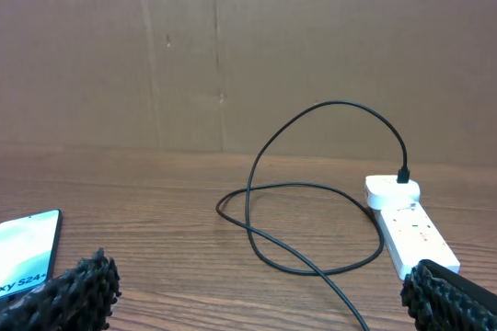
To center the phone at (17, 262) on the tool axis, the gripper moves 0.292 meters to the left and 0.175 meters down.
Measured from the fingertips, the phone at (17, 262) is 0.390 meters away.
